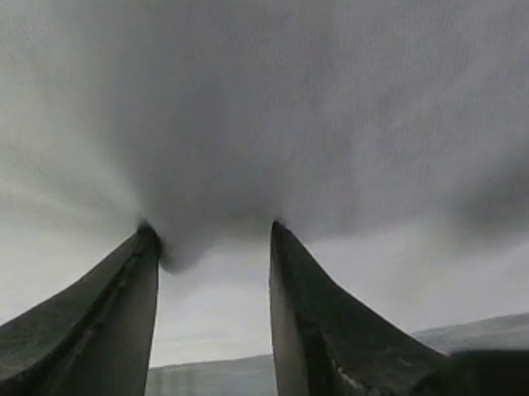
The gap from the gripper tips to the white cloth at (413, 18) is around 3.0 in.
